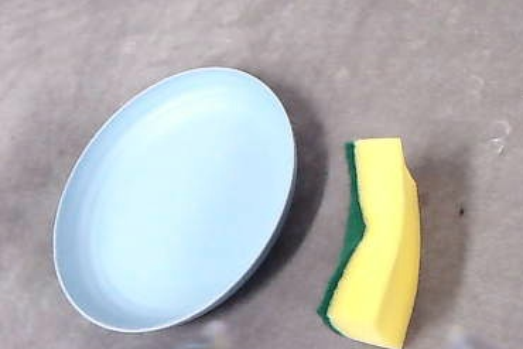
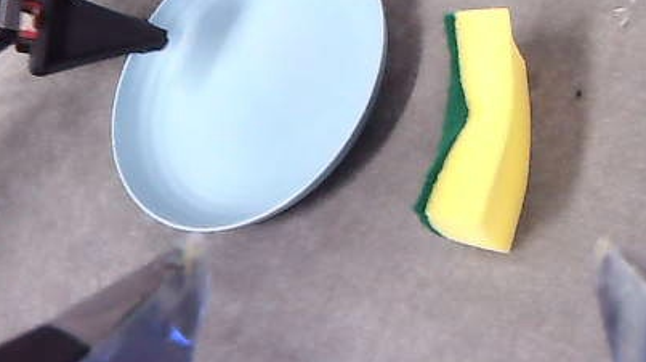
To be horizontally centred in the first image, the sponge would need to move left.
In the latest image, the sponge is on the right.
